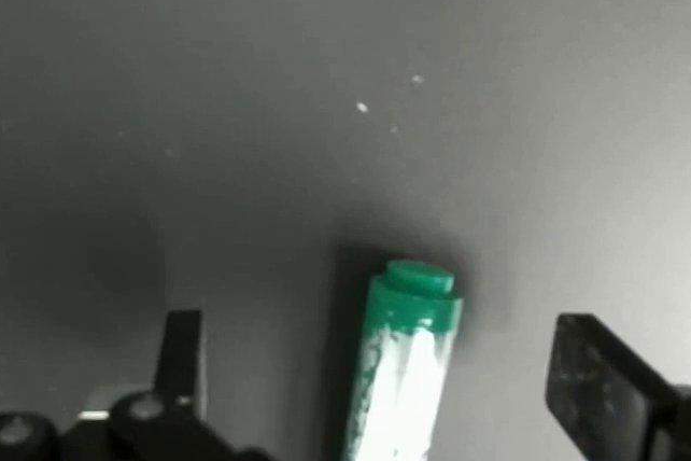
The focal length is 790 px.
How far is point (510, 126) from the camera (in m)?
0.175
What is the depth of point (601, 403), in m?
0.140
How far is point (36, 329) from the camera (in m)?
0.183
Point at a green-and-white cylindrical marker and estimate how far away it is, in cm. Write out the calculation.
Position in the image: (400, 383)
Opposite edges: (353, 387), (439, 401)
Apparent size = sqrt((439 - 353)^2 + (401 - 387)^2) = 87 px
True size: about 1.8 cm
Distance from the camera = focal length * true size / apparent size = 790 * 1.8 / 87 = 16.3 cm
